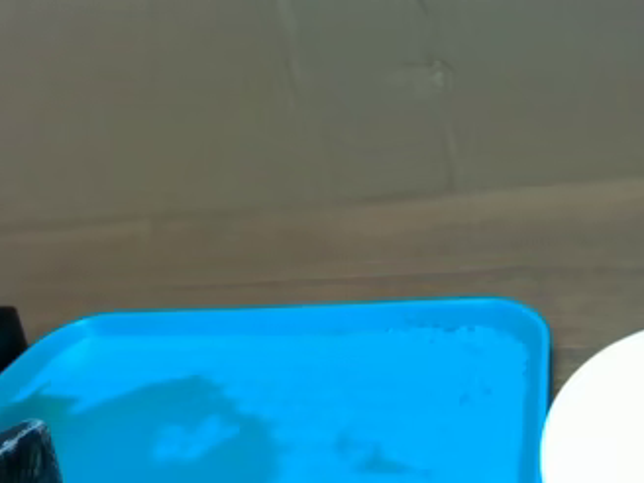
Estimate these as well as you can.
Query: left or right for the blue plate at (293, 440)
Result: It's left for the blue plate at (293, 440).
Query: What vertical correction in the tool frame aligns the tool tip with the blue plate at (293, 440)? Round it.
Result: Go 20 cm down.
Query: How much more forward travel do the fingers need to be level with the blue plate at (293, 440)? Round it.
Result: About 21 cm.
